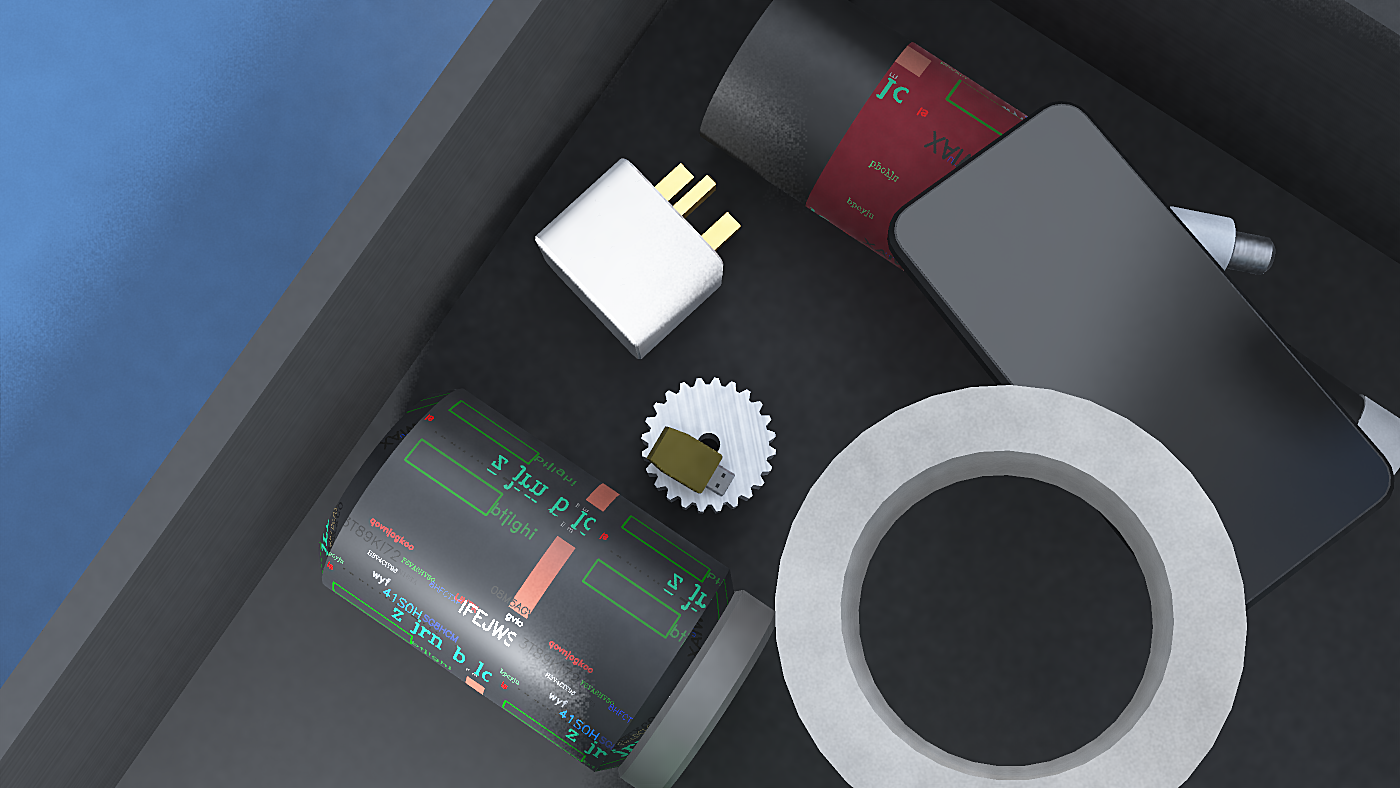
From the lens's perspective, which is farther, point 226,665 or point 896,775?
point 226,665

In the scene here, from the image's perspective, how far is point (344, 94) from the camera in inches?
19.83

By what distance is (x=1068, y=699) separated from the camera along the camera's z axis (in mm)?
480

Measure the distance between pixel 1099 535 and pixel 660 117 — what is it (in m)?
0.199

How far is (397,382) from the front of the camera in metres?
0.488

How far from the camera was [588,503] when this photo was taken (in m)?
0.429

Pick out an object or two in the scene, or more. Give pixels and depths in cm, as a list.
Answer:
- plug (638, 252): 45.1 cm

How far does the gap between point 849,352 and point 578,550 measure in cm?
12.6

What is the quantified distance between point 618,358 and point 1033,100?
164mm

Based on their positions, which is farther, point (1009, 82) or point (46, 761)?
point (1009, 82)

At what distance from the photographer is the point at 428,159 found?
14.92 inches

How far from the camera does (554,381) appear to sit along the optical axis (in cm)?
49.0

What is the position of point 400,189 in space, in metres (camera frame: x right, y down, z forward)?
(-0.076, -0.052, 0.378)

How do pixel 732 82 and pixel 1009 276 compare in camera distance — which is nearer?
pixel 1009 276

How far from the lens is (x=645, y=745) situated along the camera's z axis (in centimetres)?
41.6

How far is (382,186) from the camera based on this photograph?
378 millimetres

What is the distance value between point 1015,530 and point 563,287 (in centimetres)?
16.8

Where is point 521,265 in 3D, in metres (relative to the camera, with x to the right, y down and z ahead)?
(-0.059, -0.042, 0.495)
